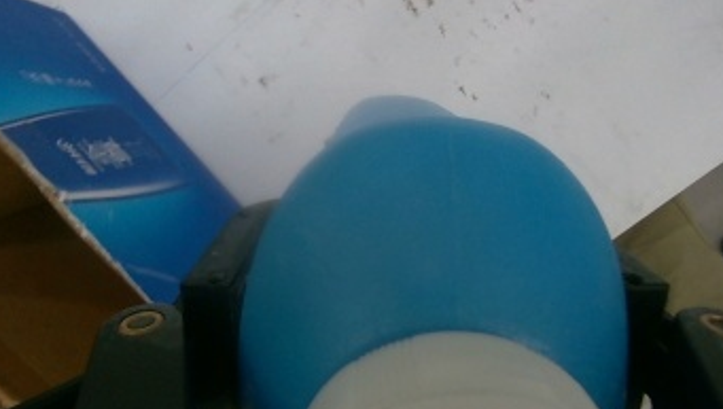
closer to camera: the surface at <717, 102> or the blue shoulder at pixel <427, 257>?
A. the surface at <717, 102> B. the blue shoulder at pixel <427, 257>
B
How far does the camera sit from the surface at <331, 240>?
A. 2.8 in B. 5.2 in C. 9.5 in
A
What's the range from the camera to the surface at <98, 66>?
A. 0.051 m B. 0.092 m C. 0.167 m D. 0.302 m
D
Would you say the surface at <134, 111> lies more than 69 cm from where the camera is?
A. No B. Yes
A
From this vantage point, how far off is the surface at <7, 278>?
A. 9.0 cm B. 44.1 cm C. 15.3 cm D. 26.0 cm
D
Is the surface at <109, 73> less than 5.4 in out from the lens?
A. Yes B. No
B
